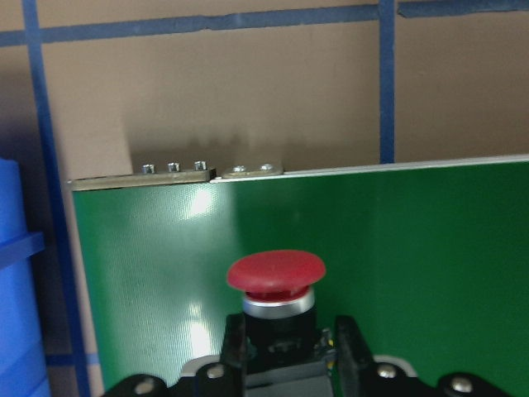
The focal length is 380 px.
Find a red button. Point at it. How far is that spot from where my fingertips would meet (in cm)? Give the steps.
Where the fingertips would meet: pixel (296, 337), depth ≈ 16.0 cm
Red button: pixel (270, 275), depth ≈ 15.7 cm
Ahead = object depth - fingertip depth = 15.7 - 16.0 = -0.3 cm
Right of the fingertips ≈ -1.1 cm
Down from the fingertips ≈ -2.7 cm
Distance = √(ahead² + right² + down²) = √((-0.3)² + (-1.1)² + (-2.7)²) = 2.9 cm
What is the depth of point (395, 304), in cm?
21.3
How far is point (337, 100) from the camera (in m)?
0.262
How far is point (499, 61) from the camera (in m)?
0.254
